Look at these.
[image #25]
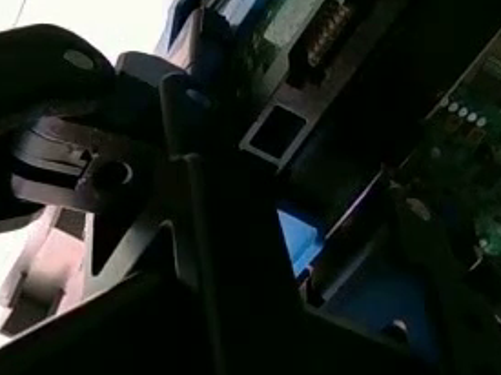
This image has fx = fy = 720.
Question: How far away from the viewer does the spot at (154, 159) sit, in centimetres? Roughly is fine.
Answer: 11

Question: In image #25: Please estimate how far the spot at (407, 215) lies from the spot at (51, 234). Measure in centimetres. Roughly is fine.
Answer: 45

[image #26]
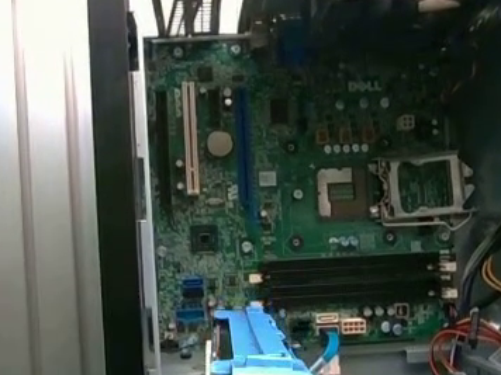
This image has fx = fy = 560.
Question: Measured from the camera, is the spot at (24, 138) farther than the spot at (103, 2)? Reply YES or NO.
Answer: YES

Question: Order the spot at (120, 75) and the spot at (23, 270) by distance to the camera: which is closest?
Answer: spot at (120, 75)

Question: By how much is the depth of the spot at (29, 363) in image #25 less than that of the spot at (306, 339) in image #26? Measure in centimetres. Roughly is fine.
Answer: 36

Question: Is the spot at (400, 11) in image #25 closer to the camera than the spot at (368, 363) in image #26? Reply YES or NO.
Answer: YES

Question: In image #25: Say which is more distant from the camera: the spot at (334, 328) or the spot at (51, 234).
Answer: spot at (51, 234)

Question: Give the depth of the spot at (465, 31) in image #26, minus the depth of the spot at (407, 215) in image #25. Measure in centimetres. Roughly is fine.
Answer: 31

